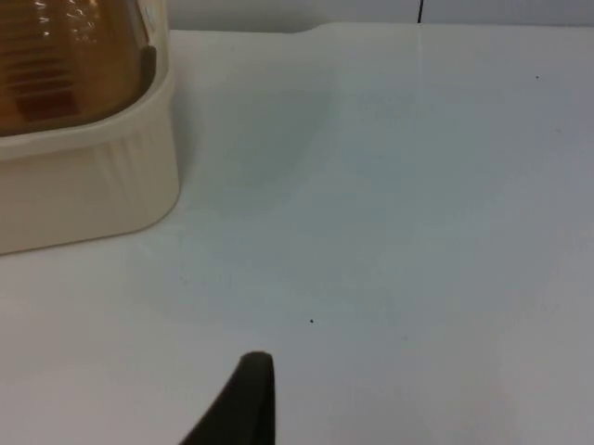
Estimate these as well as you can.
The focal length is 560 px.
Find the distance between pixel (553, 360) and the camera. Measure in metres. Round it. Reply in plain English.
Approximately 0.39 m.

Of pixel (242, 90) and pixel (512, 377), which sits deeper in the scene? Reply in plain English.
Pixel (242, 90).

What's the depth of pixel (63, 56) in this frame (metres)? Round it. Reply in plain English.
About 0.38 m from the camera.

